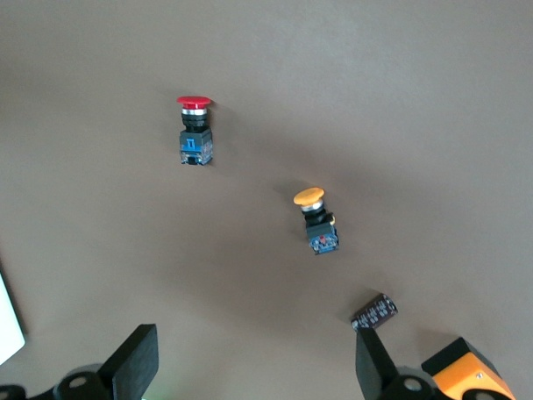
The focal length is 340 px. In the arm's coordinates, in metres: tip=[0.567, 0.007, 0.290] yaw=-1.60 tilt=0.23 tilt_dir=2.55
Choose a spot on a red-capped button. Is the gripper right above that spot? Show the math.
Red-capped button: pixel (191, 103)
Going straight down, the gripper lands at: (298, 192)
Offset right in the picture ≈ -0.118 m
Offset up in the picture ≈ 0.110 m
Picture right, in the arm's axes = (cos(yaw), sin(yaw)) = (cos(-1.60), sin(-1.60)) = (-0.029, -1.000)
Picture up, in the arm's axes = (-sin(yaw), cos(yaw)) = (1.000, -0.029)
Move = offset right · picture right + offset up · picture up = -0.118 · (-0.029, -1.000) + 0.110 · (1.000, -0.029) = (0.113, 0.115) m
Goal = tip + move = (0.567, 0.007) + (0.113, 0.115) = (0.680, 0.122) m
Distance to move = √(0.113² + 0.115²) = 0.161 m
Lined up (within 0.02 m)? 0.161 ≥ 0.02, so no
